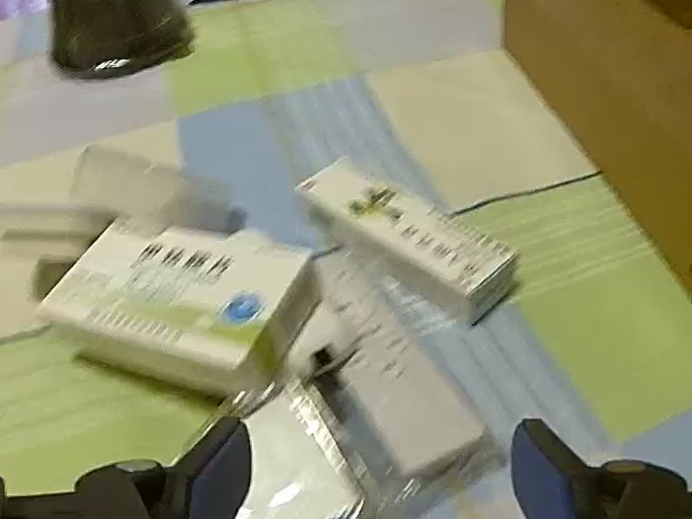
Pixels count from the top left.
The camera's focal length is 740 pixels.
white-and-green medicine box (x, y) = 180,306
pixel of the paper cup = can't see any paper cup
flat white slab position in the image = 412,405
